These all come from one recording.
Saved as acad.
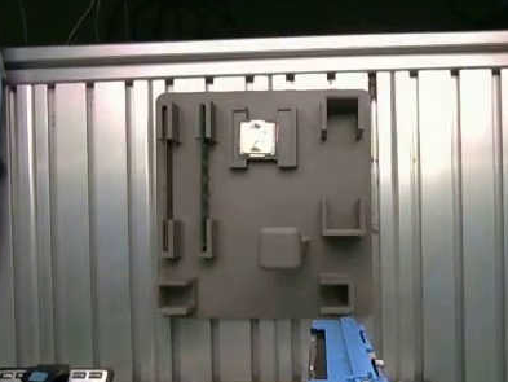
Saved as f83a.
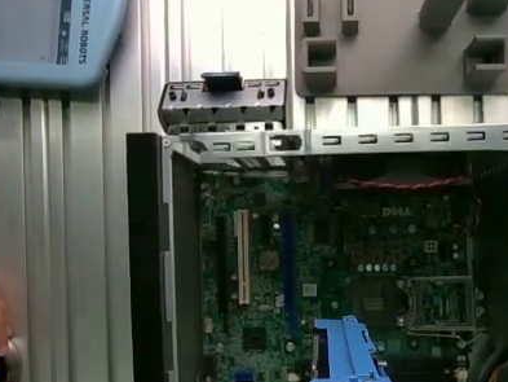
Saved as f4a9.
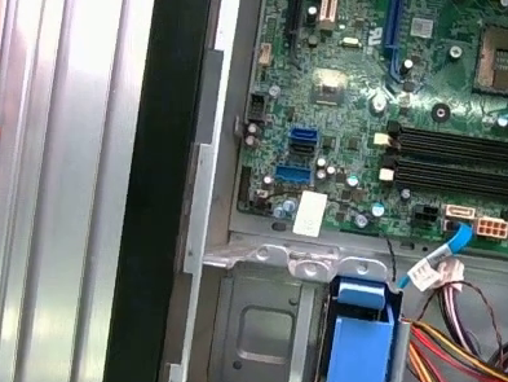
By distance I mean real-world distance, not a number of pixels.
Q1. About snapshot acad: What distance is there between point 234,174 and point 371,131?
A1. 13.6 cm

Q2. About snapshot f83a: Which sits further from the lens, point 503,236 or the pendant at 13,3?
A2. The pendant at 13,3

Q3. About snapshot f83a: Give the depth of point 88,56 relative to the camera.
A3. 49.1 cm

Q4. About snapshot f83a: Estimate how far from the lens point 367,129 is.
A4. 31.1 cm

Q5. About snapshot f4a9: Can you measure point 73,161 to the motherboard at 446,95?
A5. 25.0 cm

